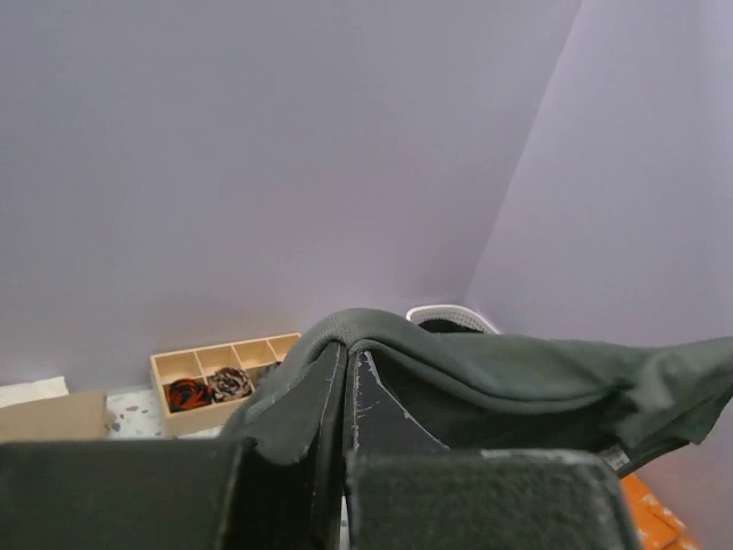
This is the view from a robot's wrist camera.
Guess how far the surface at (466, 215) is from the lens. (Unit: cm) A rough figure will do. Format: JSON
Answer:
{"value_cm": 108}
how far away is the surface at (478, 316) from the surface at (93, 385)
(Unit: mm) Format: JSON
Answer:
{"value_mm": 890}
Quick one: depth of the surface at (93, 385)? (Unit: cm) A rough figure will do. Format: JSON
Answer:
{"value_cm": 81}
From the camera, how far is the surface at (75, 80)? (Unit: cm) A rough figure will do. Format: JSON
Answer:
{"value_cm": 57}
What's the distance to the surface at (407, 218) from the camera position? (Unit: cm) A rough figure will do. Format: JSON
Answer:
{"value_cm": 99}
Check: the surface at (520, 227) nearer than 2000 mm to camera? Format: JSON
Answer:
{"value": true}
